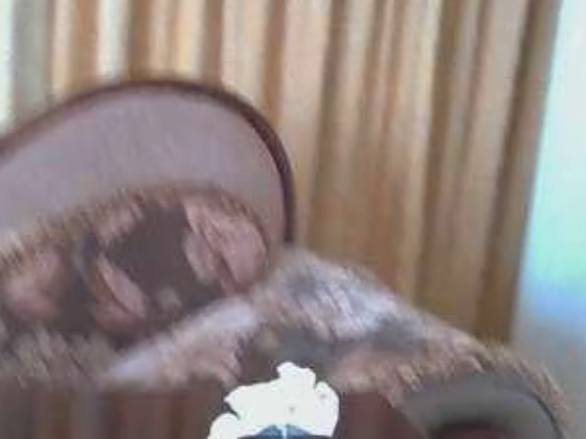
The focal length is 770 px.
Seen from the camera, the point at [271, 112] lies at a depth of 232.0 cm.
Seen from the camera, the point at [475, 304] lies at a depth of 263.8 cm.
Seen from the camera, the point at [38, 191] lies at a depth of 157.6 cm.
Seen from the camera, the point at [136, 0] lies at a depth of 217.3 cm.
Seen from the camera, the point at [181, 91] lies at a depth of 168.9 cm.
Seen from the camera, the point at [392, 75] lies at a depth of 245.9 cm.
